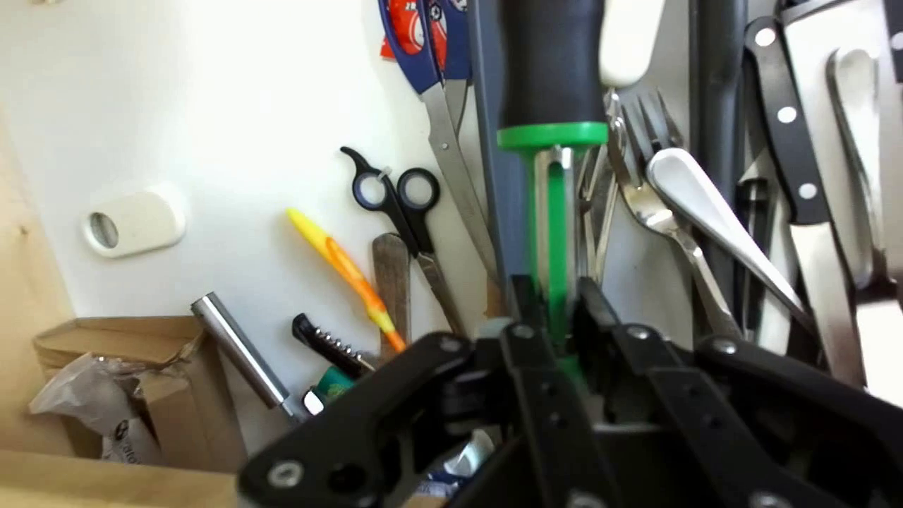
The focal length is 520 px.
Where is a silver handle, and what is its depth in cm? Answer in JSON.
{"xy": [679, 178], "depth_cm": 27.6}
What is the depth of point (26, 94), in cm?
41.5
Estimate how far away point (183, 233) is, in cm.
41.2
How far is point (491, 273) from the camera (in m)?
0.333
